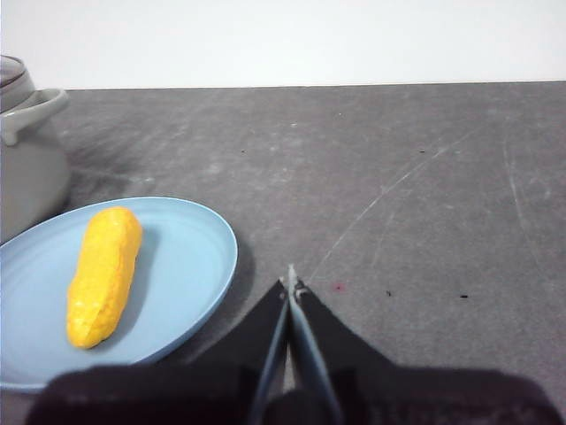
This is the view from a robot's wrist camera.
To grasp the corn at column 102, row 274, what opening width is needed?
a. 13 mm
b. 38 mm
c. 22 mm
b. 38 mm
